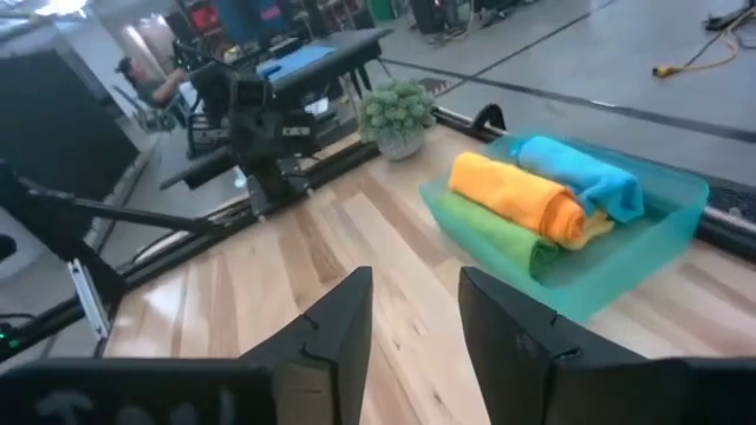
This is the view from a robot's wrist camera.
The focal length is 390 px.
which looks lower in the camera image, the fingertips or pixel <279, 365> pixel <279, 365>
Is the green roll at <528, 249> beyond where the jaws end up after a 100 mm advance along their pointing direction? yes
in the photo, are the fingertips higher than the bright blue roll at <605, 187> no
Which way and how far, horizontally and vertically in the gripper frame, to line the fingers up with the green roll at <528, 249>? 138 mm right, then 110 mm down
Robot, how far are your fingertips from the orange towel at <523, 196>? 342 mm
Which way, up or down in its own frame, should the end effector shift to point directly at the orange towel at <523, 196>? down
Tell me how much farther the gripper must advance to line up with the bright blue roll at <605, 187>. 286 mm
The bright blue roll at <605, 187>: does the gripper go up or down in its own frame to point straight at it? down
